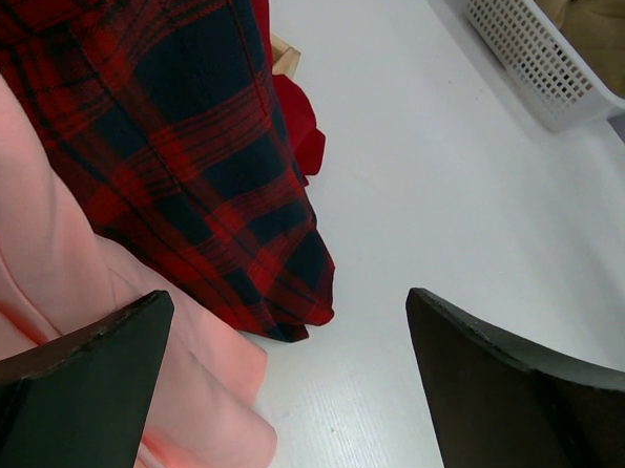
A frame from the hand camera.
- In which horizontal direction in the image should the gripper be moved to increase its clearance from the plaid skirt seen at (145, 93)?
- Right
- would the plaid skirt seen at (145, 93) travel farther from the camera or closer to it on its way to the red garment seen at (308, 141)?
- Farther
- In this view, are the fingertips located to the left of the red garment seen at (308, 141)?
- Yes
